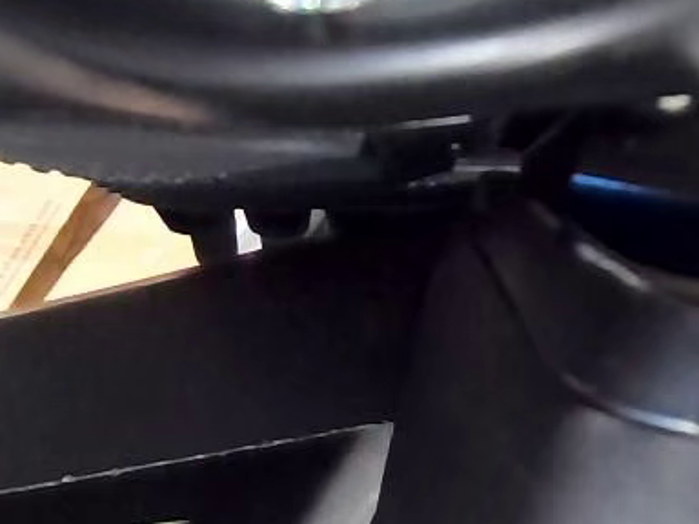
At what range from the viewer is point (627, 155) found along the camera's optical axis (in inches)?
2.07

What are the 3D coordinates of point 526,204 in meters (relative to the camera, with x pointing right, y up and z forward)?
(0.016, 0.005, 0.051)

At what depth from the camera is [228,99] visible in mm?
50

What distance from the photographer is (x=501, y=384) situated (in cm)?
4.8

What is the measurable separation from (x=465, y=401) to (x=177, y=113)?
39 mm

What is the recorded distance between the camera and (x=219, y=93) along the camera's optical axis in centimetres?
4.9

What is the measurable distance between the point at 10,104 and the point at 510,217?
0.05m

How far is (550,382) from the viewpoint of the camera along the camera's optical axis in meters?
0.04

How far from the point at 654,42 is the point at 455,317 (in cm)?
2.8

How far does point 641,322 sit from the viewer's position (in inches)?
1.58

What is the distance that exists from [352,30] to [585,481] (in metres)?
0.04

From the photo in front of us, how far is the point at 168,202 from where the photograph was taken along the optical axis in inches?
3.36

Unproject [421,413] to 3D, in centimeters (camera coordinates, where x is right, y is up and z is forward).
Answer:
(0.8, -1.7, 5.9)

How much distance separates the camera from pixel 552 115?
57 mm

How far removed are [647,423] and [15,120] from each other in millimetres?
63

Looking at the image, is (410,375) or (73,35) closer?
(73,35)

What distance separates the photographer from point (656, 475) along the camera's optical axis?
0.04 meters

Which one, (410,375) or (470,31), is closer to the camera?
(470,31)

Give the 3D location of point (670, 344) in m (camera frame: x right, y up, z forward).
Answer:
(0.022, -0.006, 0.039)

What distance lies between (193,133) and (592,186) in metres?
0.04
